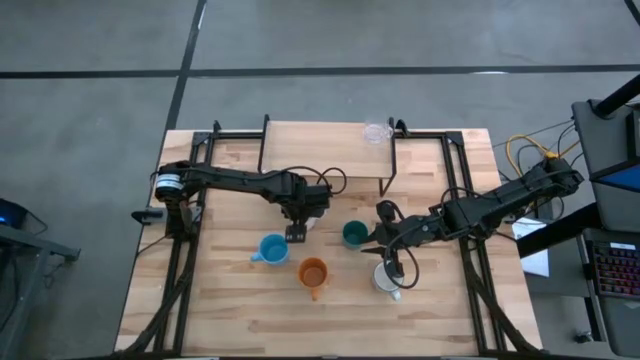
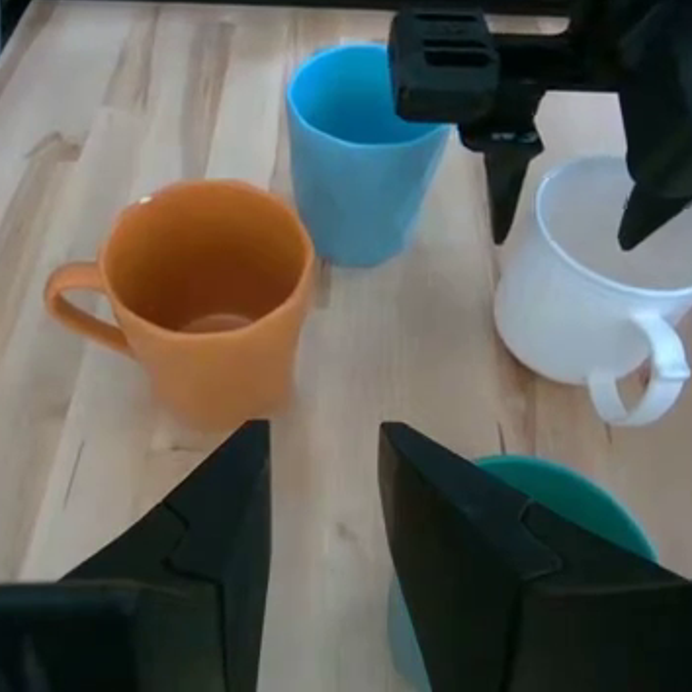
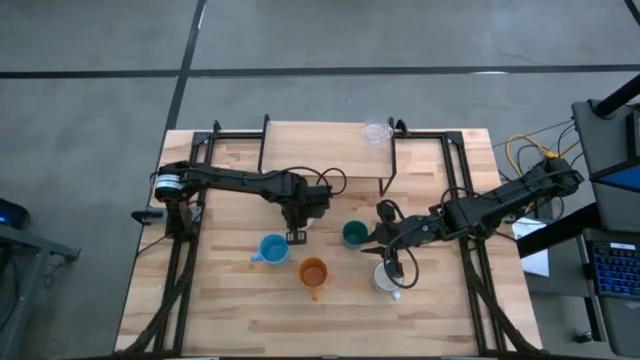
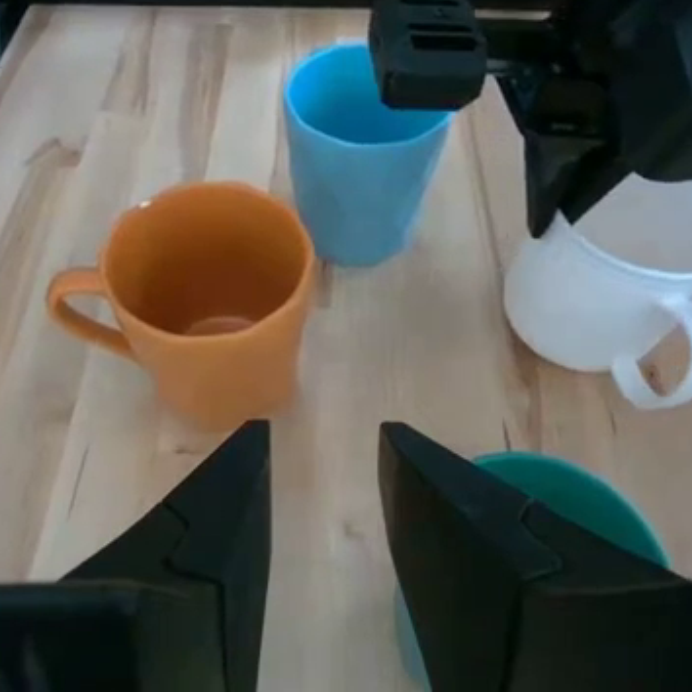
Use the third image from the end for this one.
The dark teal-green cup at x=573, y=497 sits 12.9 centimetres from the gripper's fingertips.
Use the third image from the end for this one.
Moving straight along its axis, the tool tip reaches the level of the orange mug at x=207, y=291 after 21.2 centimetres.
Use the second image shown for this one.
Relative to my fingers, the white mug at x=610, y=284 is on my right.
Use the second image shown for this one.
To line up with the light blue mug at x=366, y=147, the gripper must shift right.
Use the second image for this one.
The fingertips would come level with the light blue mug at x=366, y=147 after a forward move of 21.5 centimetres.
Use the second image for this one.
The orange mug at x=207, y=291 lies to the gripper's left.
